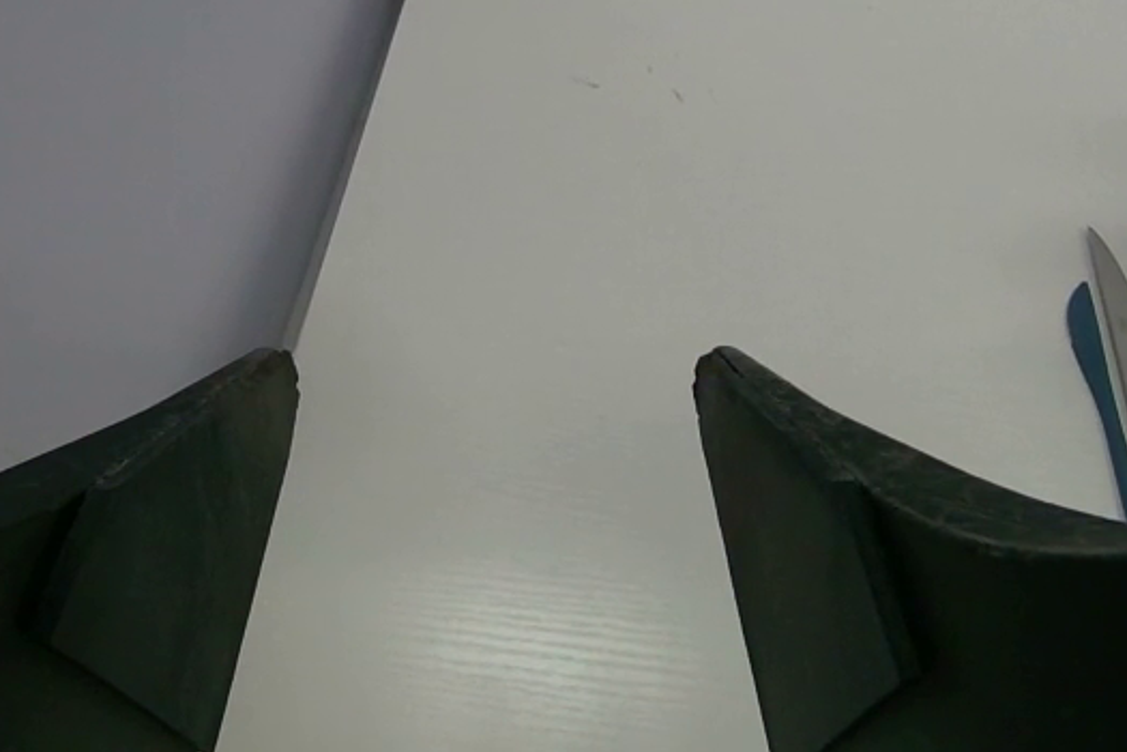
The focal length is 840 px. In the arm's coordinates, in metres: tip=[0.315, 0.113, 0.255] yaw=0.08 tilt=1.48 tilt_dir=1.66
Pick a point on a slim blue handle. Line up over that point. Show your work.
Slim blue handle: pixel (1085, 334)
Where the gripper would land: (554, 629)
Gap right in the image: about 0.262 m
Gap up in the image: about 0.127 m
Image right, in the arm's axes = (cos(yaw), sin(yaw)) = (cos(0.08), sin(0.08)) = (0.997, 0.080)
Image up, in the arm's axes = (-sin(yaw), cos(yaw)) = (-0.080, 0.997)
Move = gap right * image right + gap up * image up = 0.262 * (0.997, 0.080) + 0.127 * (-0.080, 0.997) = (0.251, 0.148) m
Target = tip + move = (0.315, 0.113) + (0.251, 0.148) = (0.566, 0.261) m
Length of the move = sqrt(0.251^2 + 0.148^2) = 0.291 m
Lined up before the move (within 0.02 m)? 0.291 >= 0.02, so no
